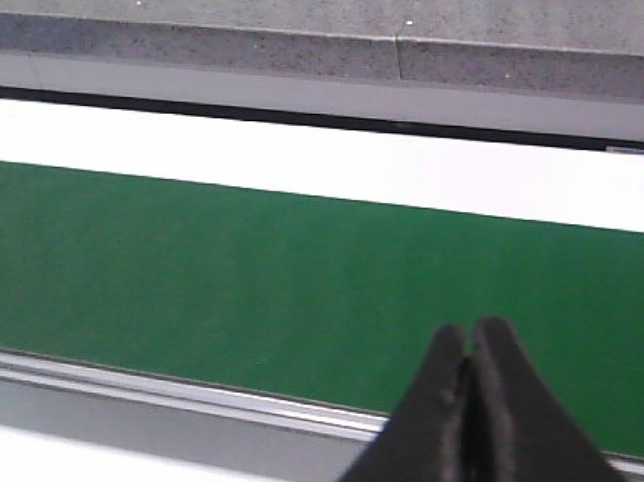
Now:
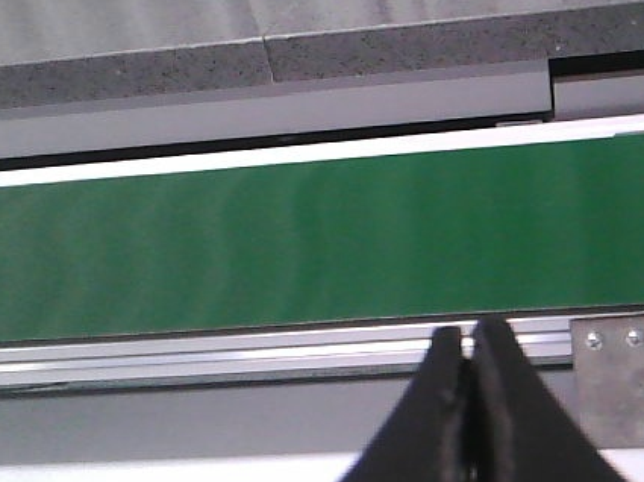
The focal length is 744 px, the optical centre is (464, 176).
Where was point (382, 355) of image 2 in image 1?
hidden
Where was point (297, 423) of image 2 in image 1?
hidden
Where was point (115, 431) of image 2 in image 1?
[247, 440]
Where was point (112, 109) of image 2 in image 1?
[245, 76]
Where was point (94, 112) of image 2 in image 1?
[228, 76]
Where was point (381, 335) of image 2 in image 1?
hidden
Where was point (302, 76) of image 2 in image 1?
[427, 78]
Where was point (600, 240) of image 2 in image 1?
out of view
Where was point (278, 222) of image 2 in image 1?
[405, 283]
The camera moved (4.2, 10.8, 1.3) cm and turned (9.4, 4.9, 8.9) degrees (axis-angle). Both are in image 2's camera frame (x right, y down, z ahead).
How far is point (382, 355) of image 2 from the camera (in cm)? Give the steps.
In image 1: hidden, so can't triangulate
Depth ~ 30.3 cm
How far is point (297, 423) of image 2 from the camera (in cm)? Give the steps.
In image 1: hidden, so can't triangulate
Depth ~ 35.2 cm
